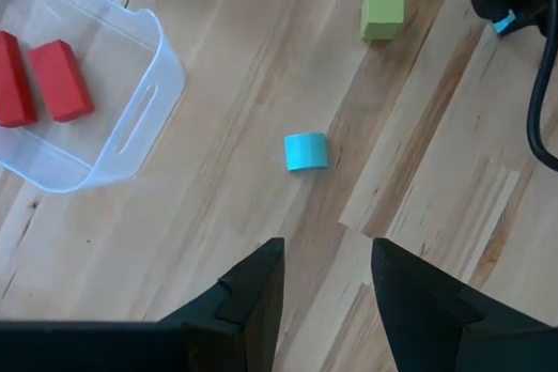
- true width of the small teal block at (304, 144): 35 mm
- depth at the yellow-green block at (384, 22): 286 mm
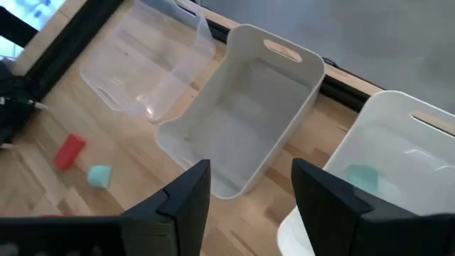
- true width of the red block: 34 mm
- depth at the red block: 425 mm
